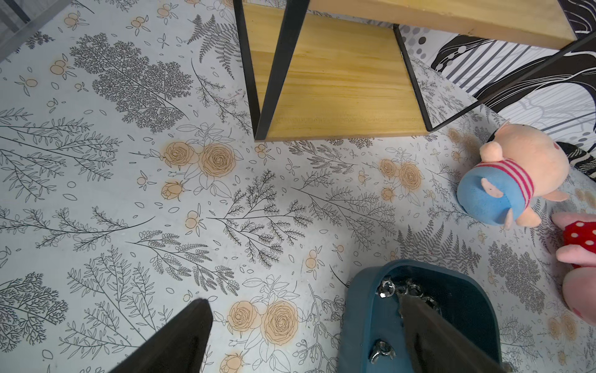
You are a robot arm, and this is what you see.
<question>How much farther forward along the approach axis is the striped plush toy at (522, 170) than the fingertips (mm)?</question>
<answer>It's 223 mm.</answer>
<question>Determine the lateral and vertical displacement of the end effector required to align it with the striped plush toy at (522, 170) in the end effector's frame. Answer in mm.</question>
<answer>You'd move 327 mm right and 31 mm down.</answer>
